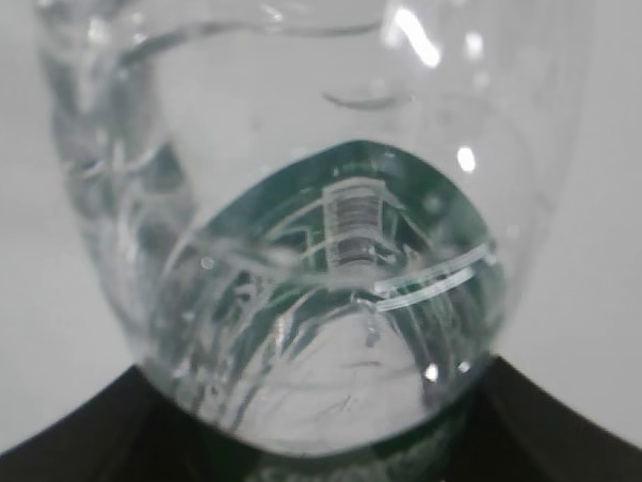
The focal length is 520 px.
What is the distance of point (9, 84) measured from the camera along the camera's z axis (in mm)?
224

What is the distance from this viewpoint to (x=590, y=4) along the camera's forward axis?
323 millimetres

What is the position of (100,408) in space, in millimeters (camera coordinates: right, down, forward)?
(-33, 25, 80)

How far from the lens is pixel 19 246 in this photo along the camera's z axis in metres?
0.263

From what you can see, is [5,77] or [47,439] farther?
[5,77]

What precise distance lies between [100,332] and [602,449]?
1.049ft

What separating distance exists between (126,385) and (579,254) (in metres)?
0.336

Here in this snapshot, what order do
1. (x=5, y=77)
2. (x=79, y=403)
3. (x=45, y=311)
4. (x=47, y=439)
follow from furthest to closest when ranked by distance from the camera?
(x=79, y=403) > (x=45, y=311) > (x=5, y=77) > (x=47, y=439)

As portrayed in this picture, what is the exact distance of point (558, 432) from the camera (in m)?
0.073

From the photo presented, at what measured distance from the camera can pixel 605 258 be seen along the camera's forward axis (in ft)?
1.153

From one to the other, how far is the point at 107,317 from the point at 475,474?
29.4 centimetres

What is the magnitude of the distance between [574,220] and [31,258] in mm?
327

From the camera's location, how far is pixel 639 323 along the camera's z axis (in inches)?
13.92

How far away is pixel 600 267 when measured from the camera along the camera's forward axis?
353 mm

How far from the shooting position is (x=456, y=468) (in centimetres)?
9.7

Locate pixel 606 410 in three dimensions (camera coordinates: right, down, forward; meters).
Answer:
(0.189, 0.112, 0.354)

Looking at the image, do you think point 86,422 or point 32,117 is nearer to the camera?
point 86,422

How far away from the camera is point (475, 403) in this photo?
87mm

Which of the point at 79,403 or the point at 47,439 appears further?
the point at 79,403

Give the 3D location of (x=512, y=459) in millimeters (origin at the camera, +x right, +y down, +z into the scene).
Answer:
(25, 29, 71)

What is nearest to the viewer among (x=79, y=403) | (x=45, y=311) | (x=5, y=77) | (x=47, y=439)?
(x=47, y=439)
